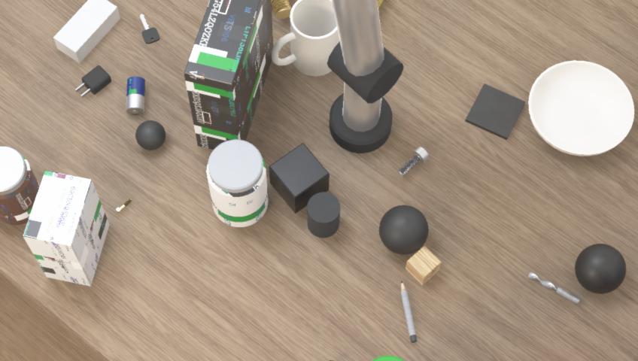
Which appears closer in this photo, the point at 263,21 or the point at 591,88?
the point at 263,21

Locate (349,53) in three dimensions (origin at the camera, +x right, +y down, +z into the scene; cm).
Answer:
(3.7, -15.6, 150.7)

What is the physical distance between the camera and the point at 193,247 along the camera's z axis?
5.526 feet

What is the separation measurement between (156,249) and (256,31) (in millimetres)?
327

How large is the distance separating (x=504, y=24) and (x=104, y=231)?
25.92 inches

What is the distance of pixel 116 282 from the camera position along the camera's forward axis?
1663 mm

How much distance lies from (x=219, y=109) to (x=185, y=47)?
228 mm

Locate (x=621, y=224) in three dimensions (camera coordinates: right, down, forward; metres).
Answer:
(0.416, 0.061, 1.703)

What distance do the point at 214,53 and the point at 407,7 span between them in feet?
1.300

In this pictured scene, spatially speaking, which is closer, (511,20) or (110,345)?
(110,345)

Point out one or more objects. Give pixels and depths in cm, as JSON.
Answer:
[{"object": "bolt", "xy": [417, 158], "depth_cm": 172.3}, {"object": "cube", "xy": [423, 265], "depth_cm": 164.2}]

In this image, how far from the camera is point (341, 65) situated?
1.580 meters

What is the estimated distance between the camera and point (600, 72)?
176.2 centimetres

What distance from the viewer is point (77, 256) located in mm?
1564

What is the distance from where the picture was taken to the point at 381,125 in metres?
1.723

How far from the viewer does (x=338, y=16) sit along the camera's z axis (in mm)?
1418

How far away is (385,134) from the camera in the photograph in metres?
1.721

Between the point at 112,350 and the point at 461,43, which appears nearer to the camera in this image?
the point at 112,350
